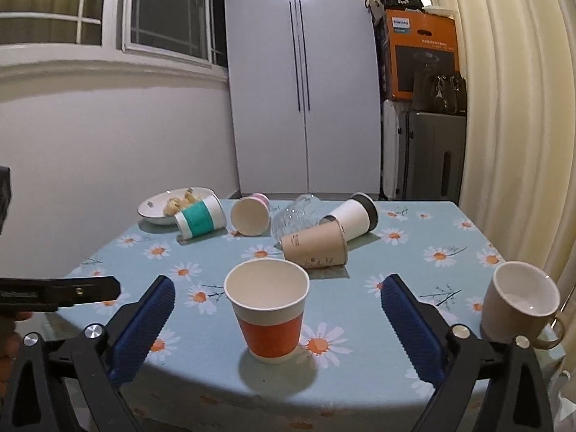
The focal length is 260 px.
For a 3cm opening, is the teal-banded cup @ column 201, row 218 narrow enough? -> no
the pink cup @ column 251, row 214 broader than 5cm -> yes
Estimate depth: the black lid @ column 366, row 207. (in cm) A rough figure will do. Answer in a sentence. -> The camera sees the black lid @ column 366, row 207 at a depth of 43cm.
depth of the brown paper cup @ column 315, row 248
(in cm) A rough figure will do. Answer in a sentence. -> The brown paper cup @ column 315, row 248 appears at a camera distance of 35cm.
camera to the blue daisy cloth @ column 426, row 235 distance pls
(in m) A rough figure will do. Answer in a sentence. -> The blue daisy cloth @ column 426, row 235 sits 0.43m from the camera.
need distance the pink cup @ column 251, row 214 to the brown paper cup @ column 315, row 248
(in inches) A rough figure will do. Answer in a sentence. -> The estimated distance from the brown paper cup @ column 315, row 248 to the pink cup @ column 251, row 214 is 7in.
